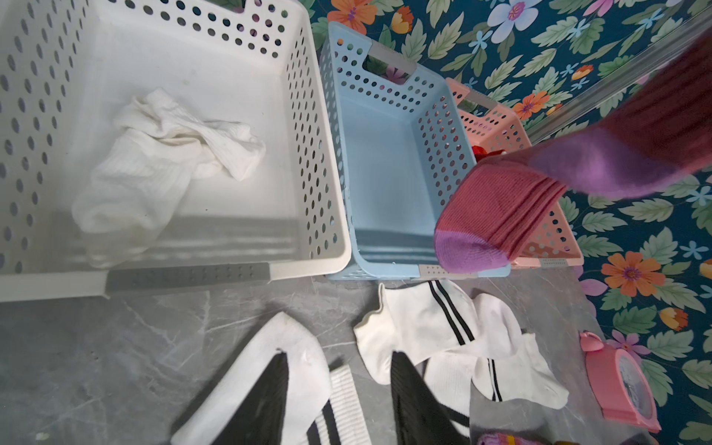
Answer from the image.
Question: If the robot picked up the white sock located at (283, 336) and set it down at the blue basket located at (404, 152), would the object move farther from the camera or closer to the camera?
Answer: Farther.

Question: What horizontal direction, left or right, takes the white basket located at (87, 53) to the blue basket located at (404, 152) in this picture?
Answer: Right.

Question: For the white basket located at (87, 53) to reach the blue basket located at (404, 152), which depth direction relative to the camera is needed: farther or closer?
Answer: Farther.

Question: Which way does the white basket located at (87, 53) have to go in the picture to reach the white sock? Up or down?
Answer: Down.

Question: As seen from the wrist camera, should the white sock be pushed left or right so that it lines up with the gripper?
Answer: Right.

